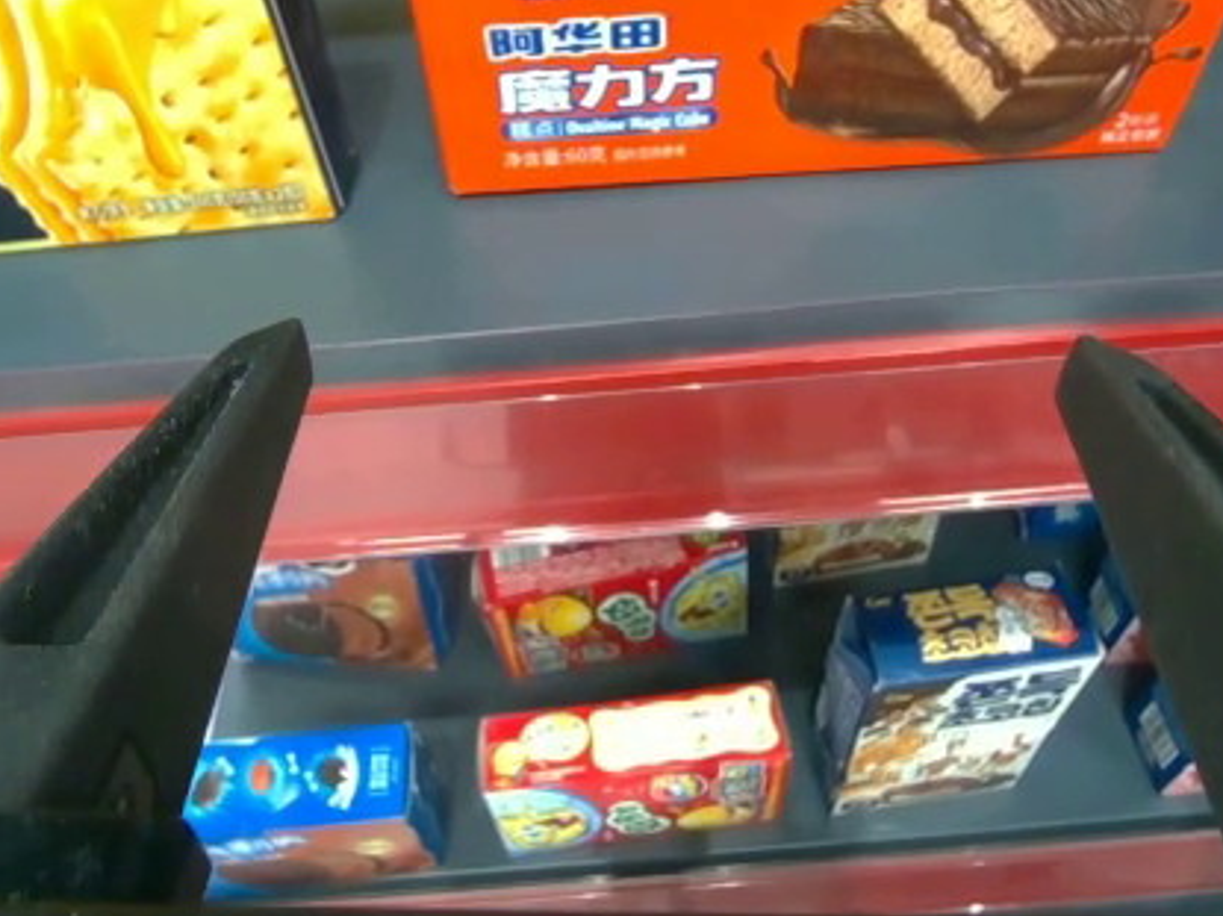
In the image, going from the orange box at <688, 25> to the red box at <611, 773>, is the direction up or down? down
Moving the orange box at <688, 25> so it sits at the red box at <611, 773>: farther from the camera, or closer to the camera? farther
